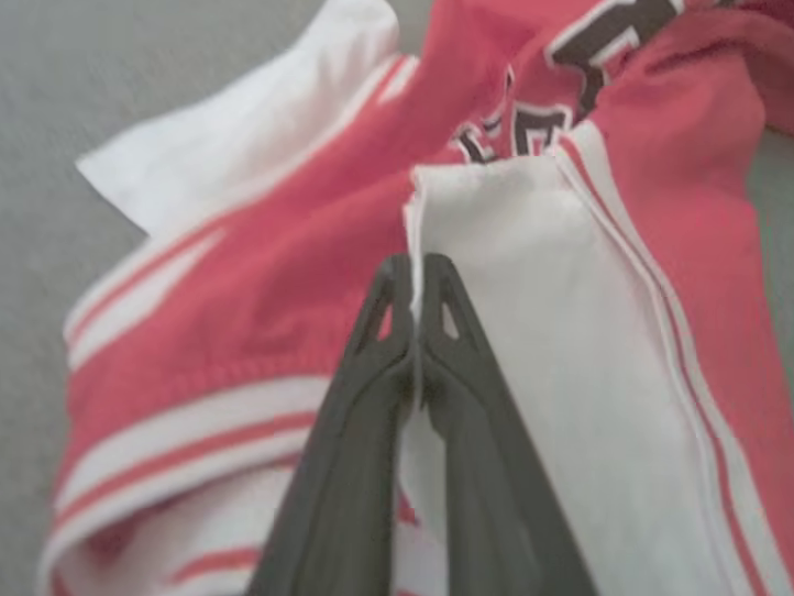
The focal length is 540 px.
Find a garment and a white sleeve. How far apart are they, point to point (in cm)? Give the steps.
Garment: pixel (393, 146), depth: about 15.9 cm
White sleeve: pixel (201, 157), depth: about 17.6 cm
Difference in the image plane: about 6.4 cm
Depth difference = 17.6 - 15.9 = 1.7 cm
Straight-line distance = sqrt(difference in the image plane^2 + depth difference^2) = sqrt(6.4^2 + 1.7^2) = 6.6 cm
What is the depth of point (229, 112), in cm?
19.1
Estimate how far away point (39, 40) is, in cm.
21.4
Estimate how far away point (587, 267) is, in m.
0.14
